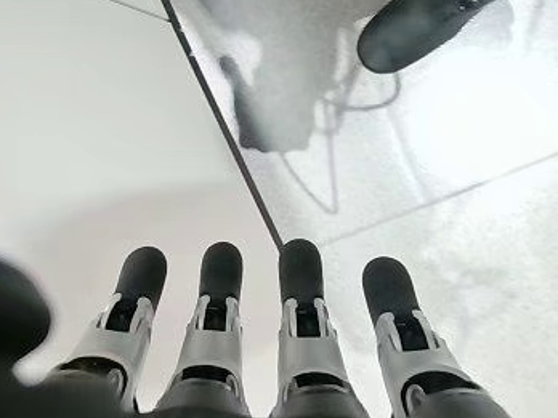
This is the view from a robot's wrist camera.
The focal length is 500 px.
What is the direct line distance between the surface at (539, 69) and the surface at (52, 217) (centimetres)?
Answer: 49.1 centimetres
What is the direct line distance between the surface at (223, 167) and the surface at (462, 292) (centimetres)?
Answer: 30.4 centimetres
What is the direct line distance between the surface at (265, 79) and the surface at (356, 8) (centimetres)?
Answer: 11.8 centimetres
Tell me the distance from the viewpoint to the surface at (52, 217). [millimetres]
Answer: It's about 249 millimetres away.
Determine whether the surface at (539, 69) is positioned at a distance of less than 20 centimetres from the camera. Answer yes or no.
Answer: No.
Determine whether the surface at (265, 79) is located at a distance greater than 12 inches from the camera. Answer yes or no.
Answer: Yes.
